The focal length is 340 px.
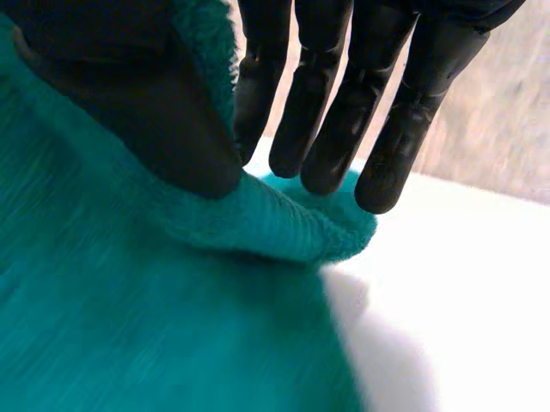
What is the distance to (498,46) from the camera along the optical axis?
0.456 m

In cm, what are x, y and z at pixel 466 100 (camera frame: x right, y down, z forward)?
(28.6, -15.1, 49.5)

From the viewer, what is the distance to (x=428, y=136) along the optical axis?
539 millimetres

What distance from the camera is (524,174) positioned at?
471 millimetres

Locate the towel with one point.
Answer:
(130, 326)

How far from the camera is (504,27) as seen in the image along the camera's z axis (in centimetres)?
44.8

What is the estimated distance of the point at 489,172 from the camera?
49.7cm

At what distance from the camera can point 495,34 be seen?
455mm

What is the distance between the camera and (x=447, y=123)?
0.517 m

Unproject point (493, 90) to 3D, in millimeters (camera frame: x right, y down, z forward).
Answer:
(311, -158, 471)

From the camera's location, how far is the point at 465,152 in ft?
1.676
